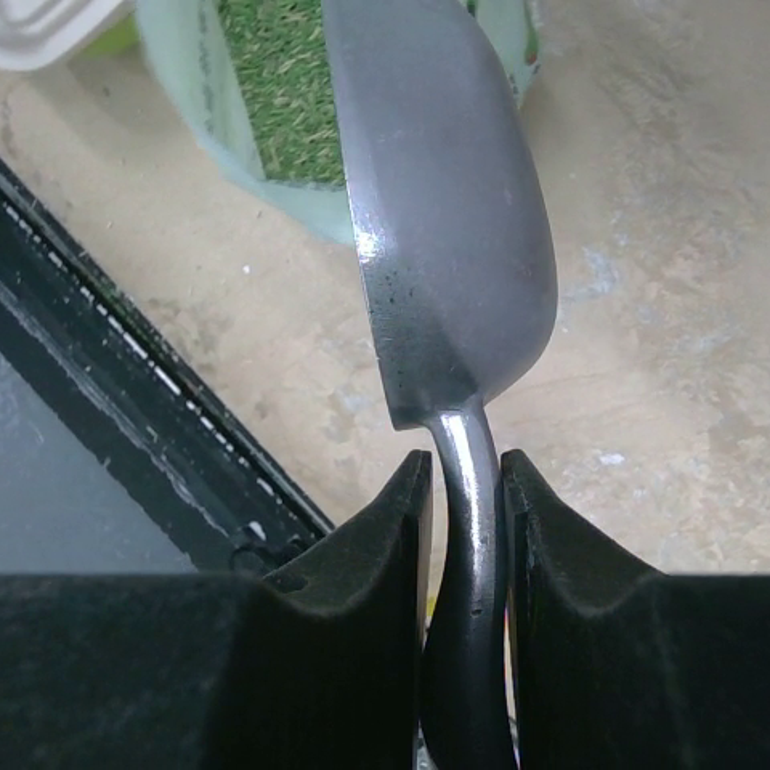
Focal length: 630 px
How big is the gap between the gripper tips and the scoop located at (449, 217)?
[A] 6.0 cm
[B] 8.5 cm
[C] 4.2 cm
A

